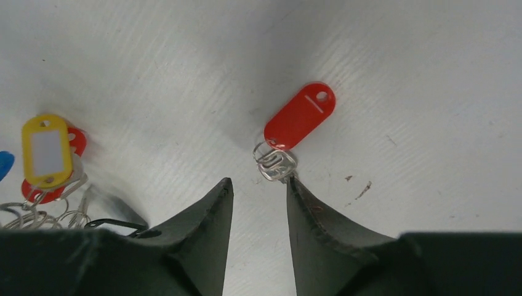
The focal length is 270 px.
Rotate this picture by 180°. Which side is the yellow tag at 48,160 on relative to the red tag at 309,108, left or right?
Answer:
right
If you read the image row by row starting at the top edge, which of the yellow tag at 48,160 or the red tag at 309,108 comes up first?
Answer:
the red tag
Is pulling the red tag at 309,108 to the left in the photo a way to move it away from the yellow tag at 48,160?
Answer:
no
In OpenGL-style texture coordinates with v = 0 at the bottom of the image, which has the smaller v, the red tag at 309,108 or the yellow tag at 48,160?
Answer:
the yellow tag
